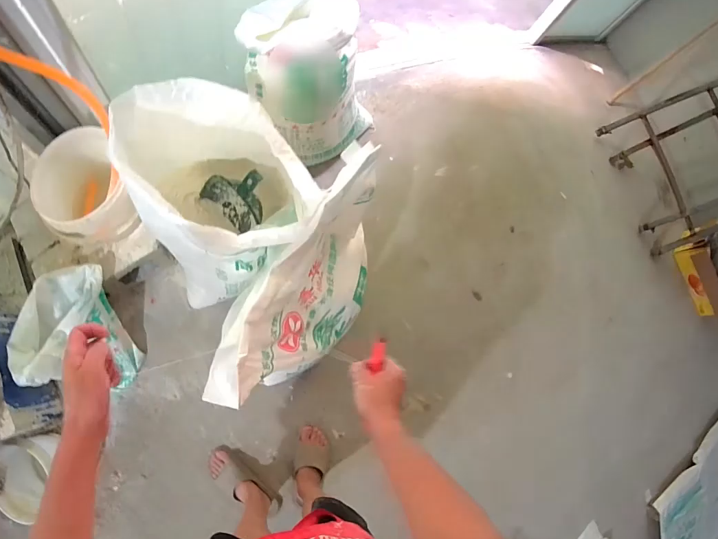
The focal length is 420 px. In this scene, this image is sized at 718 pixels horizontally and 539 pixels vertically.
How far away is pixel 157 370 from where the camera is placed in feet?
4.005

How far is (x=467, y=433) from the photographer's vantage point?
4.411 ft

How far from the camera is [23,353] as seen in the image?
821 mm

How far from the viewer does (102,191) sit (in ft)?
3.426

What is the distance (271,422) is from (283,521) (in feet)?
1.129

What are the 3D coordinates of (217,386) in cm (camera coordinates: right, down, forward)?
(-19.5, 15.9, 54.3)

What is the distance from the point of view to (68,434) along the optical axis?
1.020ft

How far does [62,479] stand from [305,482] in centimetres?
95.2

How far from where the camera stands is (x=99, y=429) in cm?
34.0

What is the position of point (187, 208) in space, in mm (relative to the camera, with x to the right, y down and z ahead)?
(-412, -162, 974)

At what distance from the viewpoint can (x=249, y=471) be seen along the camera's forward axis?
1209 mm

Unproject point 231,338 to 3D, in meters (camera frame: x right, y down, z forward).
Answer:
(-0.177, 0.095, 0.563)

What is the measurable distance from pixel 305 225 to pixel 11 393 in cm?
92.8

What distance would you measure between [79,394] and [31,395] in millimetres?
827

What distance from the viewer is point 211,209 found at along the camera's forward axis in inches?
39.77

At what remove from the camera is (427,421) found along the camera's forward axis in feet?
4.410
